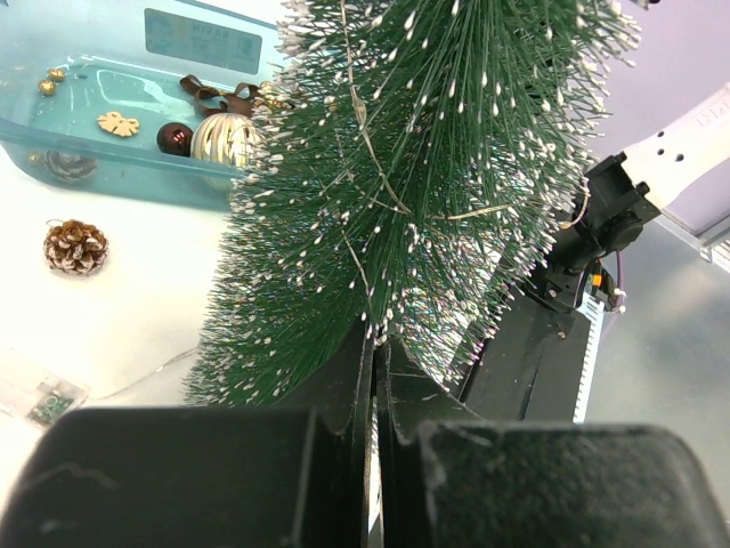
Q1. Quick one: the spot at pixel (602, 307) nearer the lens than the spot at pixel (545, 153)?
A1. No.

Q2. Between the spot at pixel (289, 161) and the spot at pixel (646, 202), which is nearer the lens? Reply in plain English.
A2. The spot at pixel (289, 161) is closer.

Q3. the camera and the spot at pixel (226, 201) more than 83 cm apart?
A3. No.

Q4. depth of the spot at pixel (554, 50)
Reply in plain English.
A4. 11.5 cm, roughly.

Q5. What's the range from the camera to the spot at pixel (554, 399)? Reply in plain English.
A5. Roughly 47.1 cm from the viewpoint.

Q6. how far is the spot at pixel (289, 161) from the spot at pixel (554, 399) in real life
Reply in plain English.
A6. I get 43.1 cm.

